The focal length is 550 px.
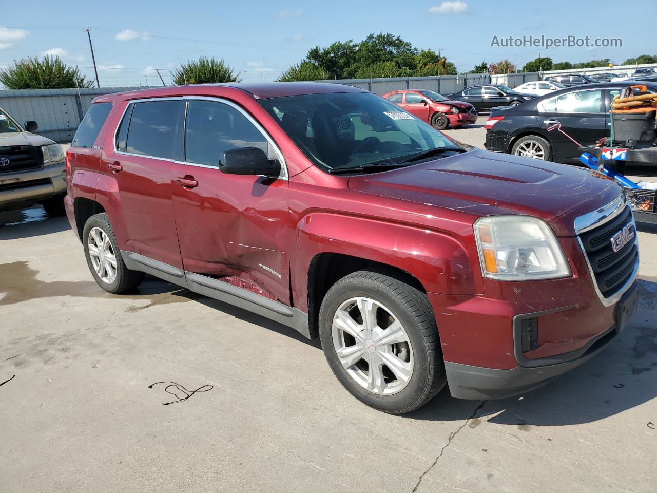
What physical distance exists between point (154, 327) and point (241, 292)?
112 centimetres

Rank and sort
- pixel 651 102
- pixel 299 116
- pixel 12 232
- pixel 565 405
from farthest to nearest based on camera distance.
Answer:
pixel 12 232 > pixel 651 102 > pixel 299 116 > pixel 565 405

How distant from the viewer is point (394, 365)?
9.66 ft

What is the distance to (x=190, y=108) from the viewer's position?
408cm

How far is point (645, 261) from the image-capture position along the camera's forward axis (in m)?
5.28

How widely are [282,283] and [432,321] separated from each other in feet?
3.54

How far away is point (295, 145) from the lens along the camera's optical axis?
11.1 ft

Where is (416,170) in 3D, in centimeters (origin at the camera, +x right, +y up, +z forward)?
(53, 46, 332)

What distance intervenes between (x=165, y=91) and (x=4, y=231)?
18.0 ft

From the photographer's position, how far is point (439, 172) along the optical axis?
325 cm

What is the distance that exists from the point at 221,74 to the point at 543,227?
93.9 feet

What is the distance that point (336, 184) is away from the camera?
10.2 ft

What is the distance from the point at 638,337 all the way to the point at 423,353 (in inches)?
76.1

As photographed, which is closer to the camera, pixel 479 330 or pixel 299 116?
pixel 479 330

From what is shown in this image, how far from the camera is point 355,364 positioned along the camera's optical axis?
10.5ft

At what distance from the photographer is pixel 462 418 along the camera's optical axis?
9.97 feet

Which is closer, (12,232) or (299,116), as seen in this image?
(299,116)

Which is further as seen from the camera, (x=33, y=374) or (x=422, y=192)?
(x=33, y=374)

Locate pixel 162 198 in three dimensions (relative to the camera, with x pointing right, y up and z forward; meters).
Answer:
(-1.26, 0.36, 4.17)

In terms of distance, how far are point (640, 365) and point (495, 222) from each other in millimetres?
1650

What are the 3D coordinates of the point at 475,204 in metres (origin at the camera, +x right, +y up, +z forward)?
(0.72, 0.21, 2.71)

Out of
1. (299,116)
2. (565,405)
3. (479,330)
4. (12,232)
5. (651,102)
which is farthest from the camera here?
(12,232)

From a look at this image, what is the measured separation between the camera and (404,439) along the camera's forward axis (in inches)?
113
